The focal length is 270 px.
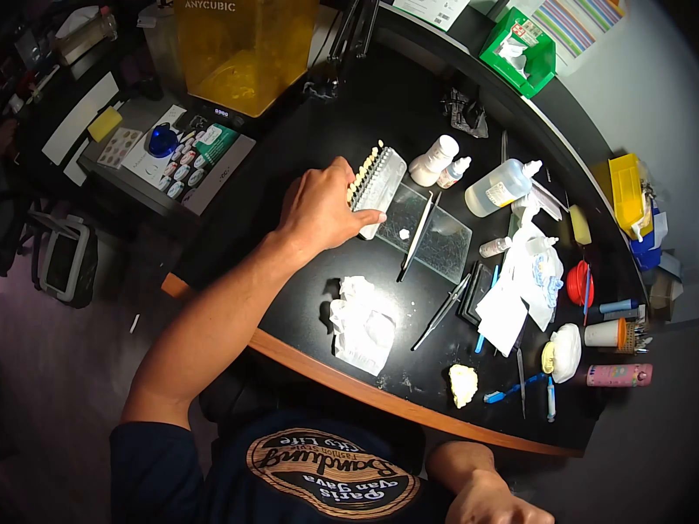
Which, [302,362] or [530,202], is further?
[530,202]

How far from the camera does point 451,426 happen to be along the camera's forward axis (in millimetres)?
327

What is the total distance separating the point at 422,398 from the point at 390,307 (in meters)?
0.14

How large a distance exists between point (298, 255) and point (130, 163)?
540 mm

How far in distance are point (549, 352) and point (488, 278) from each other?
0.23 m

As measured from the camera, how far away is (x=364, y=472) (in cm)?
26.5

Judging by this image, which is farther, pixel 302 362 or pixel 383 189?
pixel 383 189

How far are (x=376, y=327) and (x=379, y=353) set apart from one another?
0.112ft

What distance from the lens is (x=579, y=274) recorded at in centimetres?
45.1

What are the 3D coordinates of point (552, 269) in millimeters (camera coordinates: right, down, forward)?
(434, 12, 453)

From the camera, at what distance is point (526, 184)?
1.073ft

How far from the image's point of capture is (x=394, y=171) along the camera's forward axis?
378 mm

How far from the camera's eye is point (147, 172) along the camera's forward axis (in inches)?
17.65

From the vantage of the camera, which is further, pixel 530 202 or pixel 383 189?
pixel 530 202

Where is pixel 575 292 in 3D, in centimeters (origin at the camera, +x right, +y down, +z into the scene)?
(50.6, 6.2, 43.6)

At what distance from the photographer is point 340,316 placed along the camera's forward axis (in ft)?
1.00

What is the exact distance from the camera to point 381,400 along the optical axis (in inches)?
12.21

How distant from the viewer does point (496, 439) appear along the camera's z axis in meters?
0.33

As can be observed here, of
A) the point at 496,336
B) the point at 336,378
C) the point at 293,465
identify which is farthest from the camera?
the point at 496,336

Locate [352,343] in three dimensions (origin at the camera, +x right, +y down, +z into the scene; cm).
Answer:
(0.4, 9.8, 31.6)

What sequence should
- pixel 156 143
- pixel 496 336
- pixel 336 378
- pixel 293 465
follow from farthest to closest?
pixel 156 143
pixel 496 336
pixel 336 378
pixel 293 465

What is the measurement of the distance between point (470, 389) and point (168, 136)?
0.75m

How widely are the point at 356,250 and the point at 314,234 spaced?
9.9 cm
